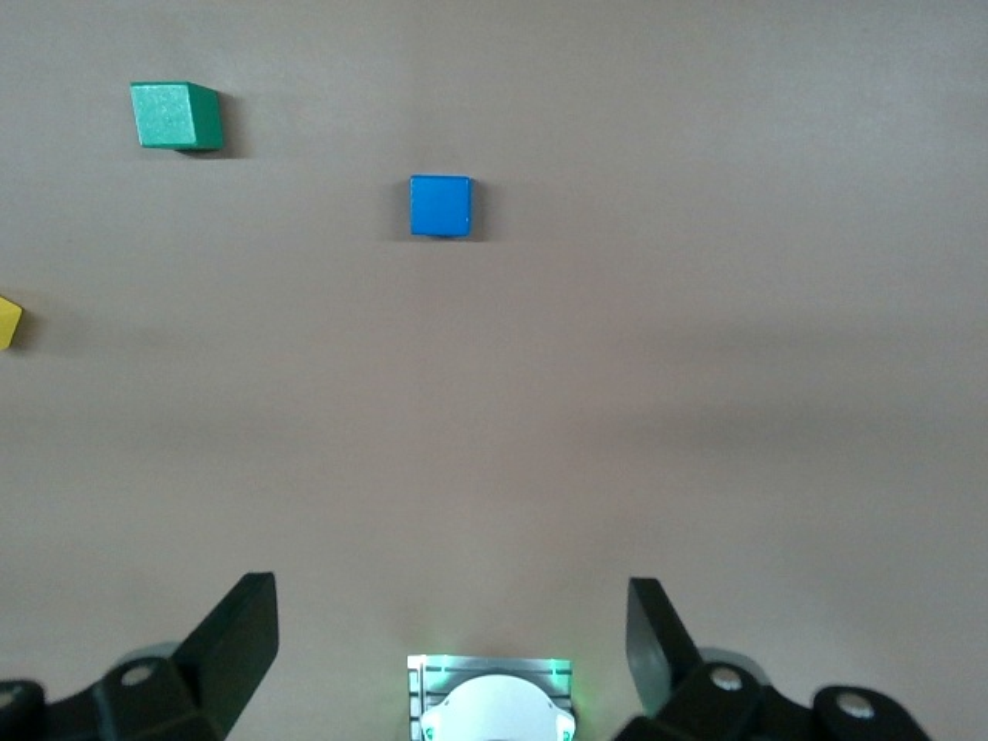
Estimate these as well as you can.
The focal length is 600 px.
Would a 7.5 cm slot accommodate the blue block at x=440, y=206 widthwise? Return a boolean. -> True
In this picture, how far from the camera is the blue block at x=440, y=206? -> That's 51.2 cm.
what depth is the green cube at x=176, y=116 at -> The depth is 48.9 cm.
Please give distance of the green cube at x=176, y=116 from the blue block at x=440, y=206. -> The distance is about 22.8 cm.
